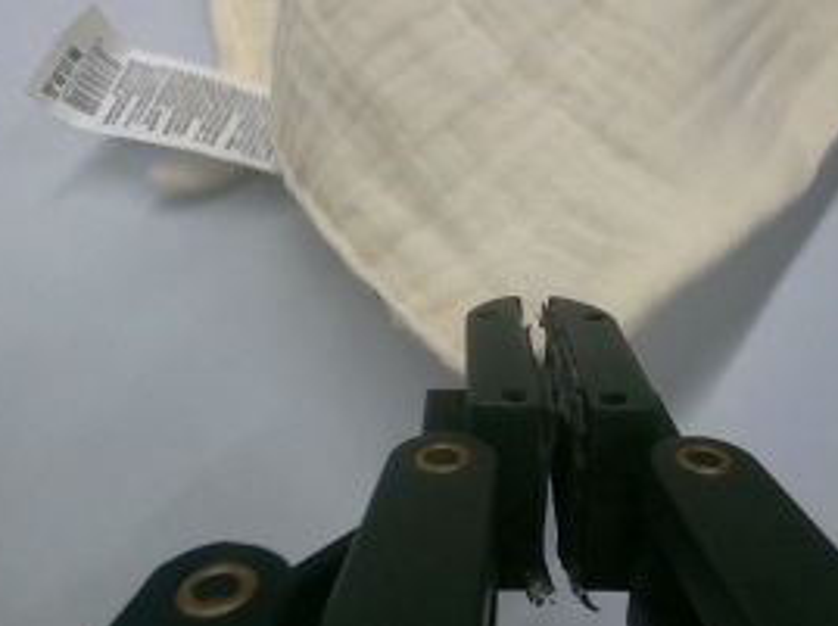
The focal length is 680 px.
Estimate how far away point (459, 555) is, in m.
0.06
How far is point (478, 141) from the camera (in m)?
0.17
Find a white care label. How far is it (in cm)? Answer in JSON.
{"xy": [154, 98], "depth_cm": 18.3}
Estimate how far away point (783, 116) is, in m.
0.20
